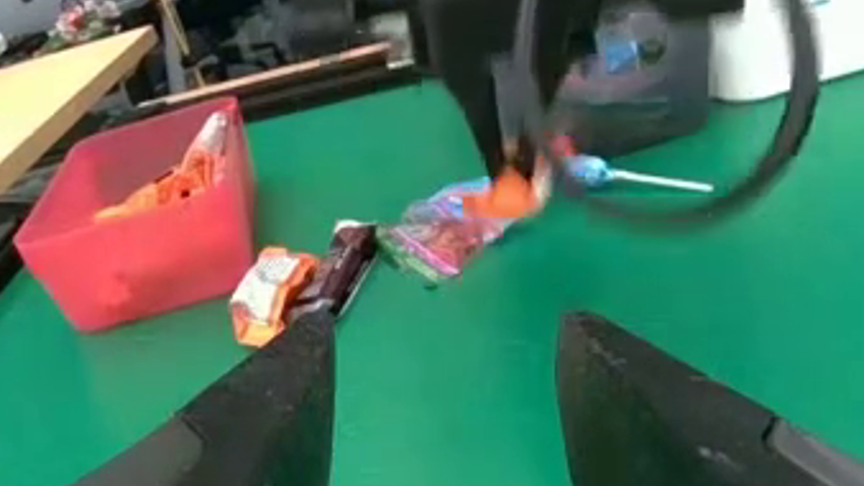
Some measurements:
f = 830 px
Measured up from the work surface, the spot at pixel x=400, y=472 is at 0 cm.
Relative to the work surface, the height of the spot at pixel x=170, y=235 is 4 cm.
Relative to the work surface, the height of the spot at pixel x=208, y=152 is 5 cm.
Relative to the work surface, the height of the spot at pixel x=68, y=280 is 3 cm.
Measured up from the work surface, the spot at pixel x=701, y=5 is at 13 cm.
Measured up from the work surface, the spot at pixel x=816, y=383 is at 0 cm.
